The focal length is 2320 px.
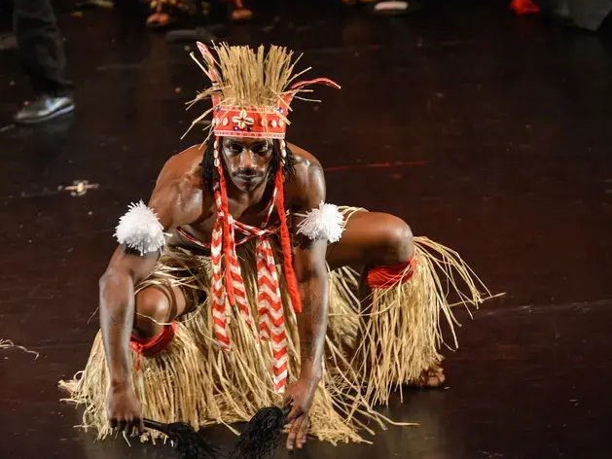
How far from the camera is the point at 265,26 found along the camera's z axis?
443 inches

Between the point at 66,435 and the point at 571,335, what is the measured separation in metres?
1.33

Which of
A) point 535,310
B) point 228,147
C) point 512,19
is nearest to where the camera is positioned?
point 228,147

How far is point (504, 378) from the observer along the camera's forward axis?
17.6ft

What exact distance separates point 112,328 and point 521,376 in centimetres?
125

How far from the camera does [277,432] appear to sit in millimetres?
4434

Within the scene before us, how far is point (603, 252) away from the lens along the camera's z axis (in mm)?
6505

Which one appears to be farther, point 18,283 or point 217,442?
point 18,283

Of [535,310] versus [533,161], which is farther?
[533,161]

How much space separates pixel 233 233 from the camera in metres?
4.96

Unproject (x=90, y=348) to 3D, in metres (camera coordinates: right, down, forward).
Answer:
(-0.53, 0.29, 5.73)

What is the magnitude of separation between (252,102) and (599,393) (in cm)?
114

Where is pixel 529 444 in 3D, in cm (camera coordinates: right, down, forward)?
(47, 45, 486)

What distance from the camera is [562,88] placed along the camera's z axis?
913 cm

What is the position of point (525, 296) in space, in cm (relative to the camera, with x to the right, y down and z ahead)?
(58, 17, 607)

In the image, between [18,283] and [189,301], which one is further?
[18,283]

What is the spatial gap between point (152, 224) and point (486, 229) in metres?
2.37

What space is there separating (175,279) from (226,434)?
1.18 feet

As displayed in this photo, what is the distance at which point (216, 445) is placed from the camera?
495cm

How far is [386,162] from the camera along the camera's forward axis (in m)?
7.87

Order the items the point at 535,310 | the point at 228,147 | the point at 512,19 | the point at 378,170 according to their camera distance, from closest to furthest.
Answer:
the point at 228,147 < the point at 535,310 < the point at 378,170 < the point at 512,19

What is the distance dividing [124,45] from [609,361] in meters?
5.71

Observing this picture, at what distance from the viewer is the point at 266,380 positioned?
5281mm
